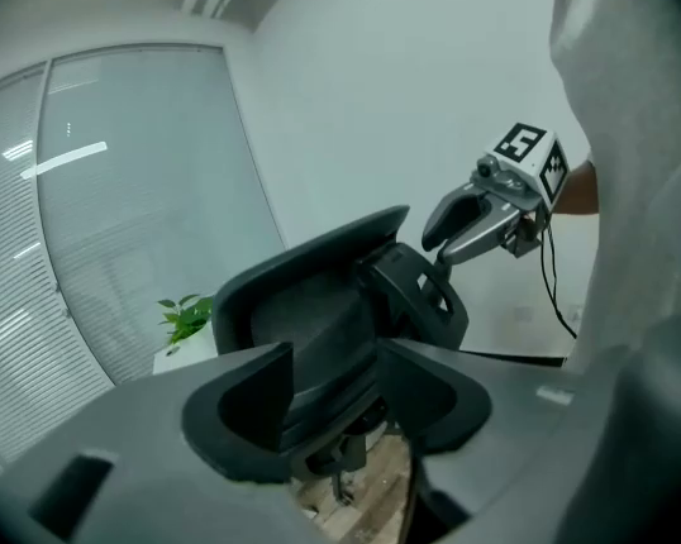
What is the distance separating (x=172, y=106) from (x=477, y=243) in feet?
4.59

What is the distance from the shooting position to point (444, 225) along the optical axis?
214mm

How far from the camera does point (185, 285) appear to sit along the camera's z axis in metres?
0.77

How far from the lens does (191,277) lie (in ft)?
2.59

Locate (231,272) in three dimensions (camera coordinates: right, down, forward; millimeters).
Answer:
(-591, 12, 943)

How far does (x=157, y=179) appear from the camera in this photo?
617 mm

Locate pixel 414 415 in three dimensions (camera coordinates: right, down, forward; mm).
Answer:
(36, 69, 79)

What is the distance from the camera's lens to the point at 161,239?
66.8cm

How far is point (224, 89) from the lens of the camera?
0.76 metres

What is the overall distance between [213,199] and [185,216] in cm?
17.8

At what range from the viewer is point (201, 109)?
2.310 ft

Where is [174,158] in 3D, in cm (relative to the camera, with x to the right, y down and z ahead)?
(-83.2, -55.2, 65.8)

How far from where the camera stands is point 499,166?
0.544 feet

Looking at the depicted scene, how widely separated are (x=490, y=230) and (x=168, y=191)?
1.15 meters

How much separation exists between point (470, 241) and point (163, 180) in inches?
45.34

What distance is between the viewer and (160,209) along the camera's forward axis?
2.125 feet

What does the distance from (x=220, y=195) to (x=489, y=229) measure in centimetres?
112.9

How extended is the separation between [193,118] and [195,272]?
867mm
